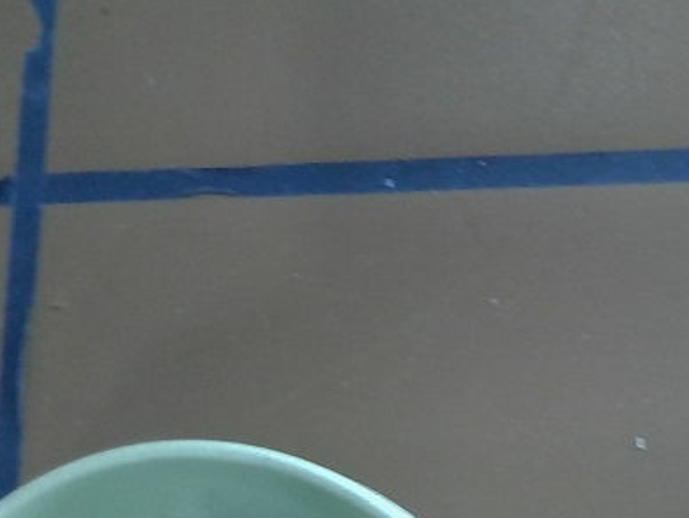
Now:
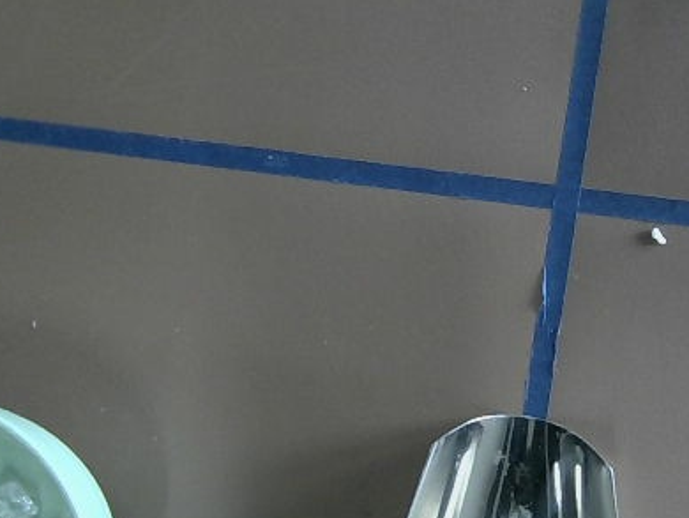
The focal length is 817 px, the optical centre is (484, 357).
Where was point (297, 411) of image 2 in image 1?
out of view
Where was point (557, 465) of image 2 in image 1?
out of view
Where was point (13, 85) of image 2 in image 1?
[555, 108]
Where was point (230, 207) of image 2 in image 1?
out of view
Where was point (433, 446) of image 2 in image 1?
out of view
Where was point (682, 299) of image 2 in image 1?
out of view
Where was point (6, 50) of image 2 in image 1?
[537, 62]
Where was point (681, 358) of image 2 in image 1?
out of view
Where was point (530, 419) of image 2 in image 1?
out of view
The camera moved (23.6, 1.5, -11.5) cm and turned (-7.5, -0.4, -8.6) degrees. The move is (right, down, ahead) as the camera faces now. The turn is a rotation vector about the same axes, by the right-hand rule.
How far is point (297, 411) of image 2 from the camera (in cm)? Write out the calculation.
In image 1: out of view, so can't triangulate
Depth by eye ≈ 33.9 cm
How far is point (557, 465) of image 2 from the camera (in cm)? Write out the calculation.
In image 1: out of view, so can't triangulate
Depth by eye ≈ 32.0 cm
